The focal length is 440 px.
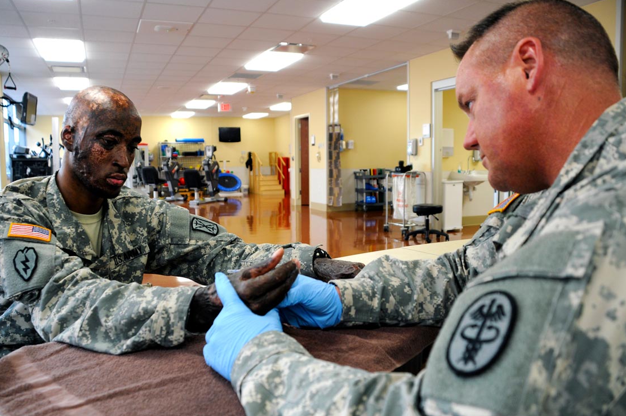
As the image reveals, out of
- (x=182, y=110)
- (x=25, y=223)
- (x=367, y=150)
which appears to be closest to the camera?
(x=25, y=223)

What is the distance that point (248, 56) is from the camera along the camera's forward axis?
23.0ft

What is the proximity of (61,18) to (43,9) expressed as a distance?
285 mm

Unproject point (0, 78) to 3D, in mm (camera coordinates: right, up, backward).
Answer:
(-5422, 2255, -7579)

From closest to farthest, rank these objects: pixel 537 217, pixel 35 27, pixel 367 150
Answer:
pixel 537 217, pixel 35 27, pixel 367 150

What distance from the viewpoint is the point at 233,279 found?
977mm

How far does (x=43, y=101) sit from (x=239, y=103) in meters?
5.04

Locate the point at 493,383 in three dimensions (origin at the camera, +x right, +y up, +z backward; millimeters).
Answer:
(182, -177, -449)

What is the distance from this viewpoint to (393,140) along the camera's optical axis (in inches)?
417

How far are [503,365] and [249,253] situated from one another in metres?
1.20

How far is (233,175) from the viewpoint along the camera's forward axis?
14.8 m

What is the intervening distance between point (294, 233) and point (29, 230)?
18.9 ft

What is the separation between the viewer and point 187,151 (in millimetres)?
15931

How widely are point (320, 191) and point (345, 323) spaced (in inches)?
361

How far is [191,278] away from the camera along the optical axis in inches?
65.9

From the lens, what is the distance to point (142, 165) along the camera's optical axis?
45.8 feet

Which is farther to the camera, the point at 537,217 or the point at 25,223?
the point at 25,223

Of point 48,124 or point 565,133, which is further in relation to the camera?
point 48,124

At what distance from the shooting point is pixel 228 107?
40.0ft

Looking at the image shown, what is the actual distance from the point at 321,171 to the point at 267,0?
5.77 metres

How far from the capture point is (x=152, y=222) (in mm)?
1622

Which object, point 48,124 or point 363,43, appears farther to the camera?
point 48,124

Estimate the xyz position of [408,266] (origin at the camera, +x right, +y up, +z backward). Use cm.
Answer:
(27, -16, -123)
